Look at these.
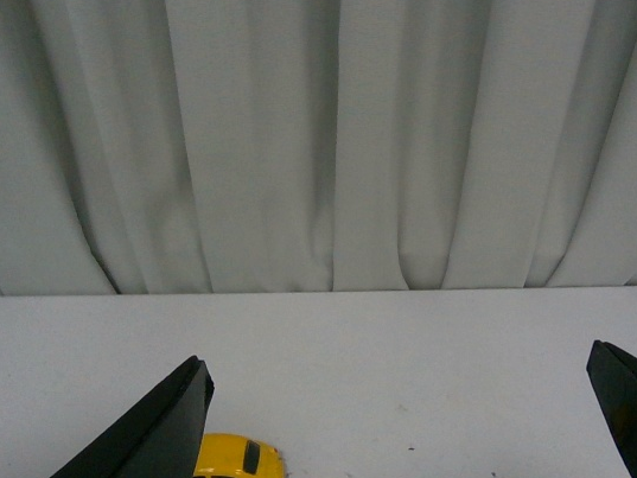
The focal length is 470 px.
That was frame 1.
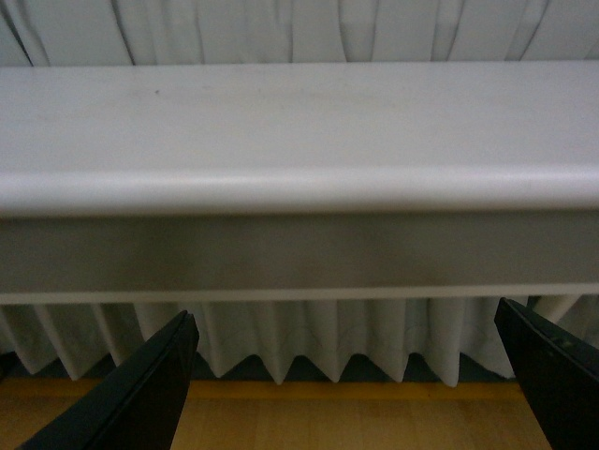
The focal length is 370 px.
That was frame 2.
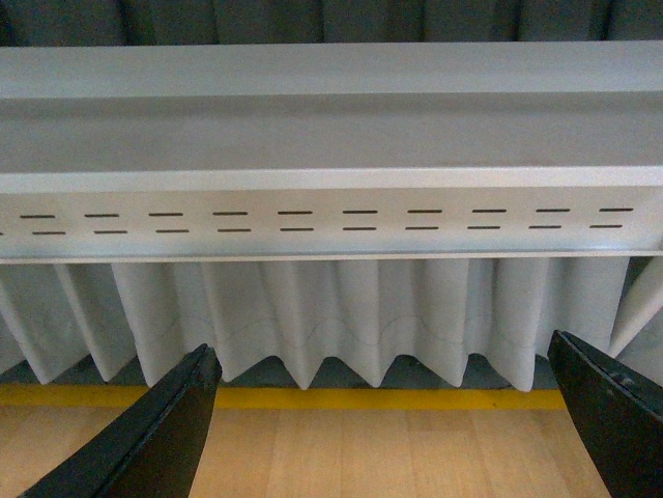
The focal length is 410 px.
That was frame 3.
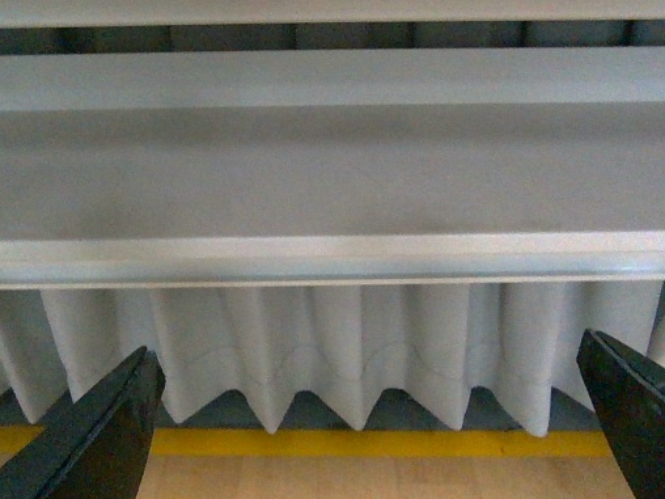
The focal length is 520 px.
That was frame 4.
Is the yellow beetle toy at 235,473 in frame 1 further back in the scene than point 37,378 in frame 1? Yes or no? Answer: no
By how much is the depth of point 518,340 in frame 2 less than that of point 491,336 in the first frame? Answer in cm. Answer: 39.7 cm
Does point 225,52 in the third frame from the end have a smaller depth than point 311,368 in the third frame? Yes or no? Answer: yes
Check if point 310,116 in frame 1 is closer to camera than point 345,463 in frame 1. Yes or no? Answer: no
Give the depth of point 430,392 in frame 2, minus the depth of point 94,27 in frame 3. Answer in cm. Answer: 37.3 cm
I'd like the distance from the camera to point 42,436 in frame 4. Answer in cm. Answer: about 7.4 cm
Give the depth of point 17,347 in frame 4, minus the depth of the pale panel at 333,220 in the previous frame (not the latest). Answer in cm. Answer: 21.3 cm
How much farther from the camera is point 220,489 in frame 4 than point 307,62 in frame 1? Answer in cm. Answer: 33.6 cm
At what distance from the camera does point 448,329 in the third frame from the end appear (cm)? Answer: about 82.8 cm
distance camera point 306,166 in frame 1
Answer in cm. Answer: about 46.7 cm
